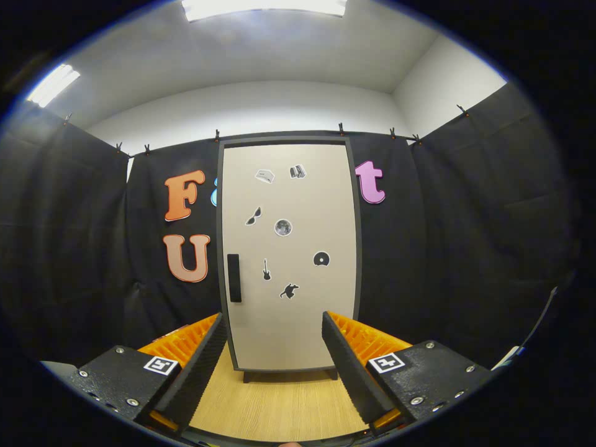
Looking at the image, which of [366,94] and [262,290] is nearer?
[262,290]

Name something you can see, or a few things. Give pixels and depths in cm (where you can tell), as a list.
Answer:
- black vertical handle (234, 277): 42.1 cm
- light wooden tabletop (280, 403)
- tall shoe cabinet (288, 261): 43.7 cm

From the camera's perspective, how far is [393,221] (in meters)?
1.123

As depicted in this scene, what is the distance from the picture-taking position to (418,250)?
1099 mm

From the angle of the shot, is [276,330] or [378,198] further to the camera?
[378,198]

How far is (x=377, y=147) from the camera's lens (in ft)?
3.821

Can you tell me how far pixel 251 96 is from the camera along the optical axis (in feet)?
4.327

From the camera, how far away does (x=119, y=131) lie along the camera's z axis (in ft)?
3.772

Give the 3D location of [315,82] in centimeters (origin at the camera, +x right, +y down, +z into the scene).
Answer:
(20.6, -145.6, 141.2)

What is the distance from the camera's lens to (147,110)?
47.18 inches

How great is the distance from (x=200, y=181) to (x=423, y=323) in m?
1.698

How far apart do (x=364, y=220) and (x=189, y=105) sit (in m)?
1.688

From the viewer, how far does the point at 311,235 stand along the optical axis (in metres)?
0.445

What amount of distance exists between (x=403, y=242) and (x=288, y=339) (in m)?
0.973

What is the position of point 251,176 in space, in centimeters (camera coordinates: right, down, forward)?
(-10.3, -12.5, 44.4)

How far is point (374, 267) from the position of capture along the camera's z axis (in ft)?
3.598

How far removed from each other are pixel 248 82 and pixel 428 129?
154.9 centimetres
